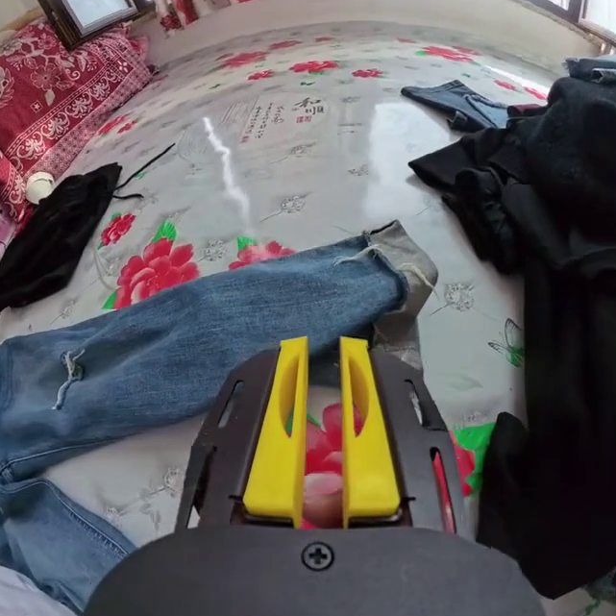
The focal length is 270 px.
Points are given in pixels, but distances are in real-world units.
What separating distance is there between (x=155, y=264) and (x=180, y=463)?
0.31 metres

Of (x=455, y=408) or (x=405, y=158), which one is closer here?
(x=455, y=408)

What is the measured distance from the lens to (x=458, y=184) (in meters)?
0.34

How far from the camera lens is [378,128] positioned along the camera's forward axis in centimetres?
49.3

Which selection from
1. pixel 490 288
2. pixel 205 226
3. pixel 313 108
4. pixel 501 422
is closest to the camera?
pixel 501 422

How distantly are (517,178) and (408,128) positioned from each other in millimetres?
269

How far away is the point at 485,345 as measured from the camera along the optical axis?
27.3cm

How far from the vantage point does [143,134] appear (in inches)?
27.50

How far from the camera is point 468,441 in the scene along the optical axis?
0.23 metres

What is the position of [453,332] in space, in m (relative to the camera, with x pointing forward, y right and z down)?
(0.286, 0.168, 0.025)

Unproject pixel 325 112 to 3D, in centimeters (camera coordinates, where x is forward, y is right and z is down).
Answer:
(55.0, 4.1, -45.8)

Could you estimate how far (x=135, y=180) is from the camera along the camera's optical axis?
55.3 cm

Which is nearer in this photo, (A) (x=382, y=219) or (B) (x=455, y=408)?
(B) (x=455, y=408)

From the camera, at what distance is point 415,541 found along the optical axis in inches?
1.55

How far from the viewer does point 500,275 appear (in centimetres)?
31.1

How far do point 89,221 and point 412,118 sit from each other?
2.431ft

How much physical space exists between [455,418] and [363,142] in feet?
1.61

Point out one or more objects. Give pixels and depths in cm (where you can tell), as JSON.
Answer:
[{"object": "blue jeans", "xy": [183, 339]}, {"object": "flowered bed", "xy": [307, 127], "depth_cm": 52.4}]
